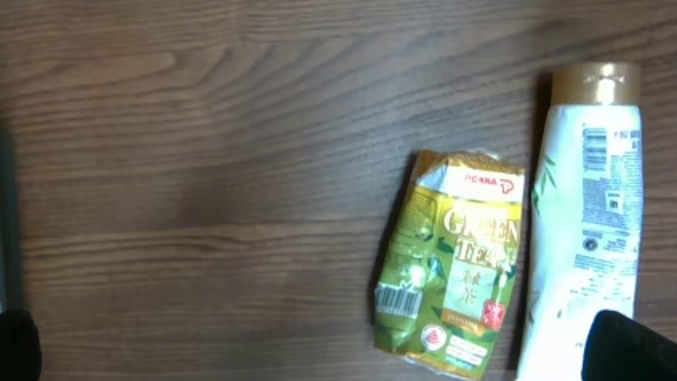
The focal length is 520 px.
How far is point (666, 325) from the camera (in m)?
0.338
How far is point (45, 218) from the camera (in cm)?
36.5
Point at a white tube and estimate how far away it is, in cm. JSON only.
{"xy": [586, 191], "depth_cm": 30.5}
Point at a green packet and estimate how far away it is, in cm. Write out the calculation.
Pixel: (445, 287)
Edge pixels: (421, 364), (485, 154)
Apparent size = sqrt((485 - 421)^2 + (364 - 154)^2) = 220 px
Real size: about 12.8 cm
Distance = focal length * real size / apparent size = 520 * 12.8 / 220 = 30.3 cm
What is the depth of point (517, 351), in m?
0.343
